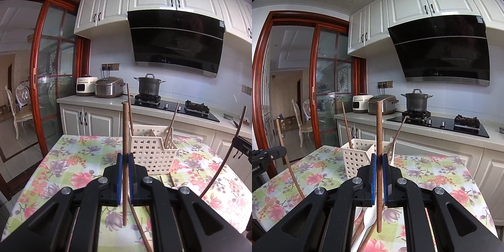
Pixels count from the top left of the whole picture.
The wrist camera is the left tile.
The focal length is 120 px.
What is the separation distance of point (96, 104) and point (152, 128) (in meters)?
0.70

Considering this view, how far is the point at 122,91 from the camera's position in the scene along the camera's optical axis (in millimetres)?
1303

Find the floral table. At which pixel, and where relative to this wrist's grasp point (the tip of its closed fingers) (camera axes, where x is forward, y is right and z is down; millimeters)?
(71, 161), offset (278, -204, 96)

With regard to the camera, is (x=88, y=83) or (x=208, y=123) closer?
(x=208, y=123)

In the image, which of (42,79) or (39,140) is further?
(39,140)

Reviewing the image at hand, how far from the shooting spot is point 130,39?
1195mm

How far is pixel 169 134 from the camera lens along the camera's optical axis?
0.39 m

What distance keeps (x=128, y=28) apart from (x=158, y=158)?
4.370 ft

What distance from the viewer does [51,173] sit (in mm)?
330

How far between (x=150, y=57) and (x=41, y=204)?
1359 mm

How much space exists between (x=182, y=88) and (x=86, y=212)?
1.40 m

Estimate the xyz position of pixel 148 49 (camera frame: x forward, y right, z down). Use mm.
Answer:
(1013, 228, -776)

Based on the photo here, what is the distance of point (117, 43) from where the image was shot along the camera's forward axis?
1.27 m

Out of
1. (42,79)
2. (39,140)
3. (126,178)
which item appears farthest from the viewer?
(39,140)

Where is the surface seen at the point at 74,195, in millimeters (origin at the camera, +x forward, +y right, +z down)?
(62, -33, 44)

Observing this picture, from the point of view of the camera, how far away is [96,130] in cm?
109.6

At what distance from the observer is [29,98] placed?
8.080 ft

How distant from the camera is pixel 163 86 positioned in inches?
49.84
